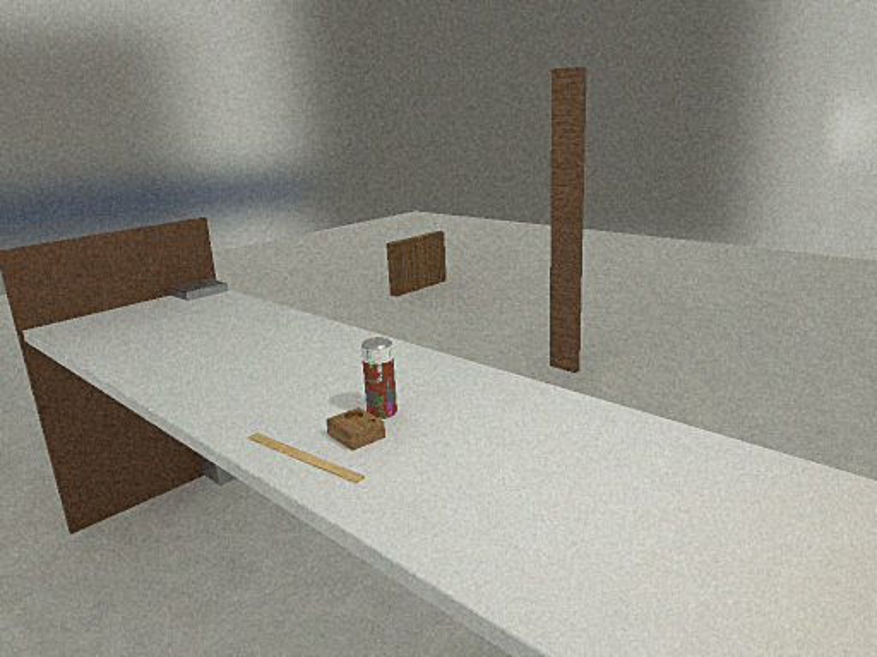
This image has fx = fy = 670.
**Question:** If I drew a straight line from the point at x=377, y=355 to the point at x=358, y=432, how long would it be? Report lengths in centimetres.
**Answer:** 13.5cm

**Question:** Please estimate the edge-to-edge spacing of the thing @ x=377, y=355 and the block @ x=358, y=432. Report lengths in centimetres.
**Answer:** 2.1cm

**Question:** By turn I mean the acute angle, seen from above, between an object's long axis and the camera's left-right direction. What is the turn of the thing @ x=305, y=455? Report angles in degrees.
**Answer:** 38°

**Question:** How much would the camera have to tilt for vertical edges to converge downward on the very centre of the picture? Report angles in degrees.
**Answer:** 71°

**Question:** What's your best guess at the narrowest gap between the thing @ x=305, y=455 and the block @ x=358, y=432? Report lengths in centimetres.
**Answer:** 4.7cm

